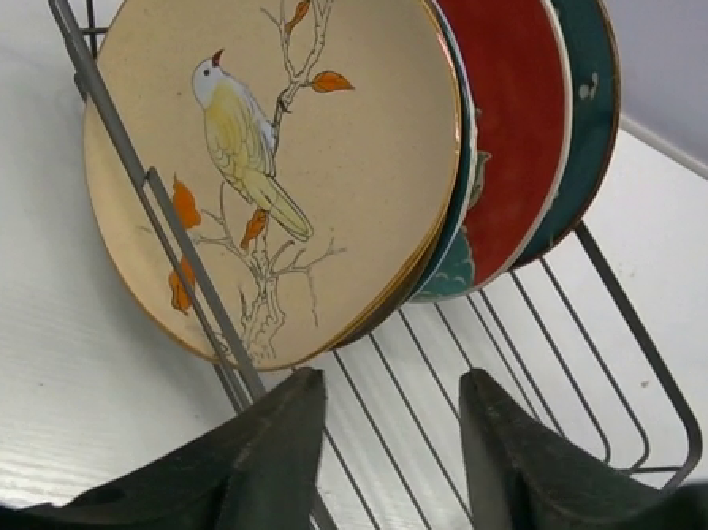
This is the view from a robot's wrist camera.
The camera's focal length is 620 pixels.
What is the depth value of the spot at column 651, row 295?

Depth: 58 cm.

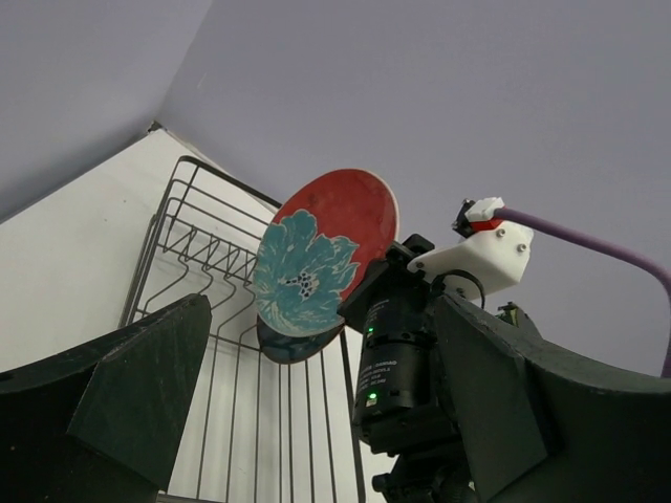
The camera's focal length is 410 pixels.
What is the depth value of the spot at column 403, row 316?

Depth: 28 cm.

